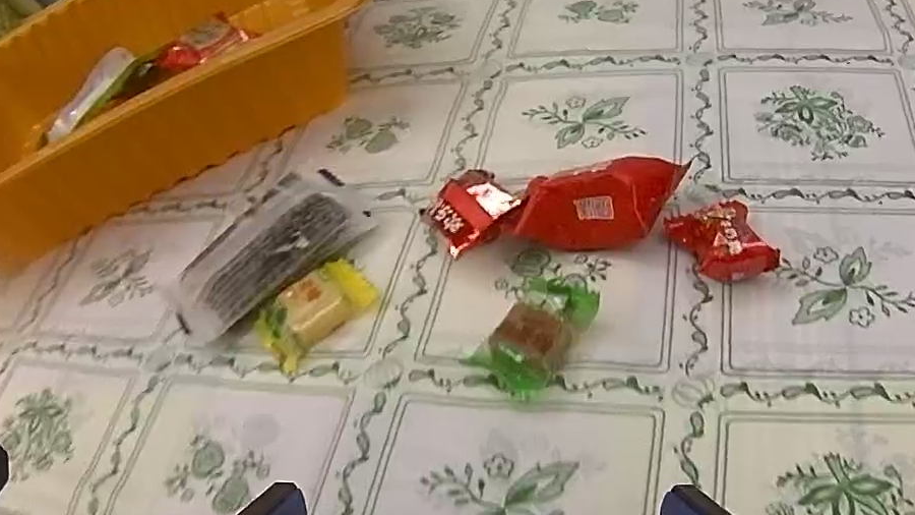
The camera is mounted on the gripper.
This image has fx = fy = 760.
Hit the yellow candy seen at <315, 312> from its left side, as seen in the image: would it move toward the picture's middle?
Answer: Yes
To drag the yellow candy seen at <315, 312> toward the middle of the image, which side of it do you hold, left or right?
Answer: Right
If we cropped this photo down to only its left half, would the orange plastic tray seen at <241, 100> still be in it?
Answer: Yes
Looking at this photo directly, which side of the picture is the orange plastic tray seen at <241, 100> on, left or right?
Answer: Left
